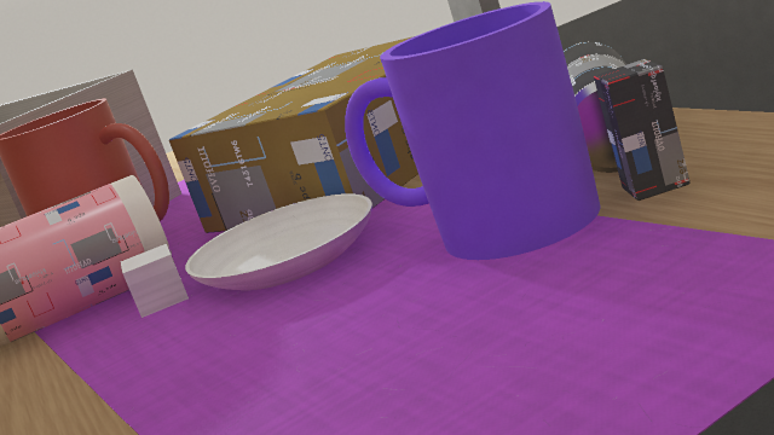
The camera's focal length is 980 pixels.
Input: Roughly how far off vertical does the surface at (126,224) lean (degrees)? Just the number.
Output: 22
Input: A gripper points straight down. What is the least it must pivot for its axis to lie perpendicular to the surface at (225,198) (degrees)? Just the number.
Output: 90
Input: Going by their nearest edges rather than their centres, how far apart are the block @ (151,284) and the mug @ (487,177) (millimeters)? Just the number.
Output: 122
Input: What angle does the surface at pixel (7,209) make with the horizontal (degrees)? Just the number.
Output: 90
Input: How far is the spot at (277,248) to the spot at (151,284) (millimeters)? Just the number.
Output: 78
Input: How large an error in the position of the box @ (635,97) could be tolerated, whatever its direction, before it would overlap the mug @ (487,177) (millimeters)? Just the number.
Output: 14
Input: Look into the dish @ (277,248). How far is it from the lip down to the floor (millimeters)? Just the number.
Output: 14
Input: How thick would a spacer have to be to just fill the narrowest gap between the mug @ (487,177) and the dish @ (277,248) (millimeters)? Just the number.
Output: 18
